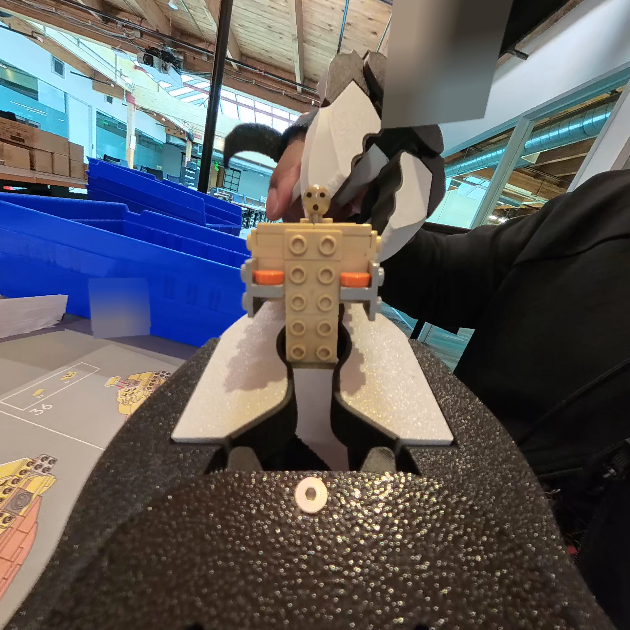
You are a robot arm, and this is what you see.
1. Quick one: pixel (x=336, y=408) or pixel (x=566, y=11), which is farther out from the camera?
Pixel (x=566, y=11)
2. Depth comparison between pixel (x=36, y=391) and pixel (x=371, y=300): which is farther?
Pixel (x=36, y=391)
3. Which is the more faraway one, pixel (x=65, y=374) or pixel (x=56, y=457)?
Pixel (x=65, y=374)
4. Guess how far pixel (x=603, y=32) is from the lens.
~185.4 centimeters
5. Using depth, how far is pixel (x=56, y=457) from pixel (x=65, y=374)?
~8.2 centimeters
